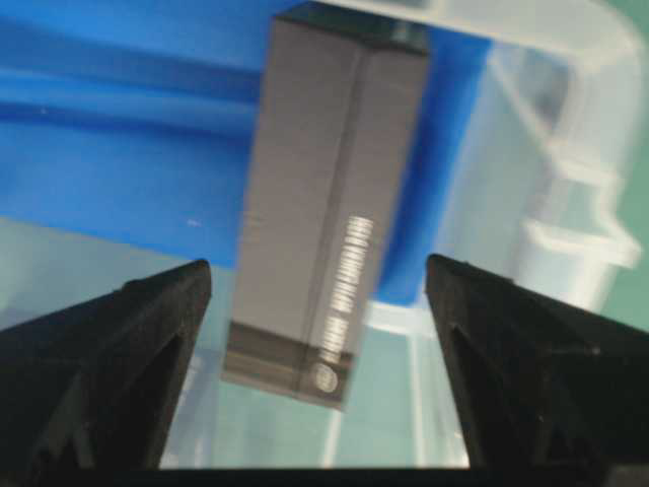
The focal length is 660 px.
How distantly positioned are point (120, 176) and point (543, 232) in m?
0.22

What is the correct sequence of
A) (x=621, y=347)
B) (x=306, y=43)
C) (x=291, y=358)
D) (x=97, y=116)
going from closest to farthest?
(x=621, y=347) → (x=306, y=43) → (x=291, y=358) → (x=97, y=116)

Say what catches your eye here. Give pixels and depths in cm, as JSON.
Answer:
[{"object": "box", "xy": [325, 203], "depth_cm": 22.8}]

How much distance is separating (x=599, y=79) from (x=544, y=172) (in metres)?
0.03

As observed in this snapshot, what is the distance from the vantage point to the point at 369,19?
239mm

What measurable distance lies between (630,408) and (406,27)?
19.1cm

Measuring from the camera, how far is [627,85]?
0.531 ft

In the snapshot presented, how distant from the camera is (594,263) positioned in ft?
0.58

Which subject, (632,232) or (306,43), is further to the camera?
(632,232)

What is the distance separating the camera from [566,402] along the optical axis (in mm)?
89

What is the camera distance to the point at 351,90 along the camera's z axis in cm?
21.2

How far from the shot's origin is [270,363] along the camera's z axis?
25.9cm

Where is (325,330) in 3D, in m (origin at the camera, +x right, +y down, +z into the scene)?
(0.002, 0.030, 0.249)

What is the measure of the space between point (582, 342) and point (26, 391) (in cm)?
7.6

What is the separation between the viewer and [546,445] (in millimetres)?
99

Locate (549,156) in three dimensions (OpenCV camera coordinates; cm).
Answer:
(6.4, -2.7, 18.5)

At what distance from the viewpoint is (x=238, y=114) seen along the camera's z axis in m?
0.31

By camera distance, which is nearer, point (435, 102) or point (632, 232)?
point (435, 102)
